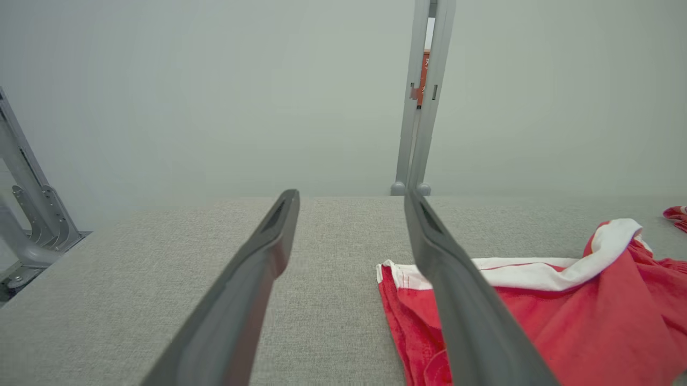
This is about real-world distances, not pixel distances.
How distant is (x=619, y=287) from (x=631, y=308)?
0.023 m

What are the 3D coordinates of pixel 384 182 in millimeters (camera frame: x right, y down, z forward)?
(113, -7, 728)

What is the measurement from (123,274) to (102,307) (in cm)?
4.2

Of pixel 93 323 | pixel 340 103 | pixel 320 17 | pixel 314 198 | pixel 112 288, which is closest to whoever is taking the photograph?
pixel 93 323

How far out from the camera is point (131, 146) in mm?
658

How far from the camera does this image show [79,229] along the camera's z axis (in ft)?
2.532

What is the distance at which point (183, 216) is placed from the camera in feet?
1.189

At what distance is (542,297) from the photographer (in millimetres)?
224

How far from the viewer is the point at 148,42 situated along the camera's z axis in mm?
549

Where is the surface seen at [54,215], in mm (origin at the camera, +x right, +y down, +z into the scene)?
(-855, 93, 731)

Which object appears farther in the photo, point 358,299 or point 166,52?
point 166,52

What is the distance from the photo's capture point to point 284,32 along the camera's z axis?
55.3 cm

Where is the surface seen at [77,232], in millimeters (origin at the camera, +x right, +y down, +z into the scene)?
(-821, 150, 771)

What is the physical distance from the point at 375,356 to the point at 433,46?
1.953 ft

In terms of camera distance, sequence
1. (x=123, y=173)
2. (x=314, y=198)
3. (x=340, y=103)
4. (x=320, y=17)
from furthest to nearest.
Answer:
(x=123, y=173)
(x=340, y=103)
(x=320, y=17)
(x=314, y=198)

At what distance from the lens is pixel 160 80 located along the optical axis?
587 millimetres

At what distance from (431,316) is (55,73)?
893mm

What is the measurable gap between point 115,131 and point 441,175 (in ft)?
2.783

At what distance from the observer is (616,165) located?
710 millimetres

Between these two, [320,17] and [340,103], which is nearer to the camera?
[320,17]

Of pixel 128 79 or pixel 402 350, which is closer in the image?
pixel 402 350

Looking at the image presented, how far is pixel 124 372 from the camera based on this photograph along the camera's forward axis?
0.183 meters
